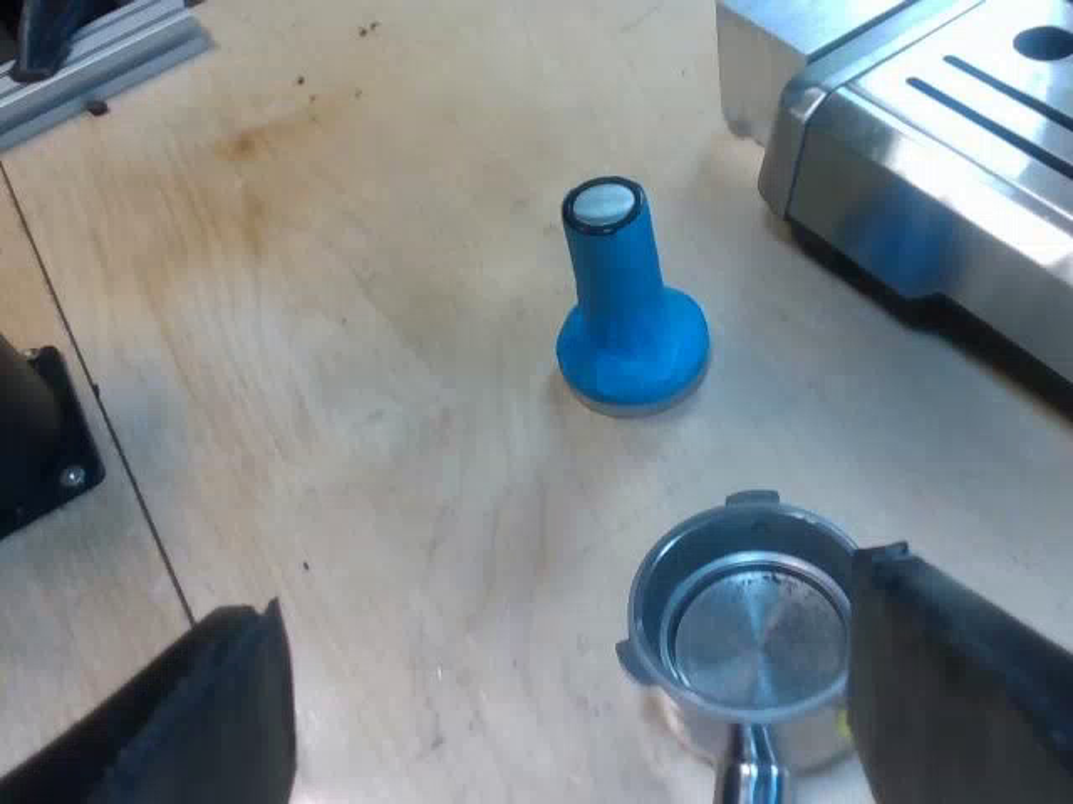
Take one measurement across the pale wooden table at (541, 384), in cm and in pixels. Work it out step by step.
Physical size ≈ 23.7 cm
Edge pixels: (189, 603), (783, 235)
Size in pixels = sqrt((783 - 189)^2 + (603 - 235)^2) = 699 px
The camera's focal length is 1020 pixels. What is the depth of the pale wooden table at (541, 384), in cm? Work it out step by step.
Depth = focal length * physical size / size in pixels = 1020 * 23.7 / 699 = 34.6 cm
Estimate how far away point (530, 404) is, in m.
0.34
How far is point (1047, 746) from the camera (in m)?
0.07
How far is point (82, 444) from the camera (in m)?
0.37
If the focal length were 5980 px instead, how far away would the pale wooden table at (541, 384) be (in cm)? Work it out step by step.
Depth = focal length * physical size / size in pixels = 5980 * 23.7 / 699 = 202.8 cm
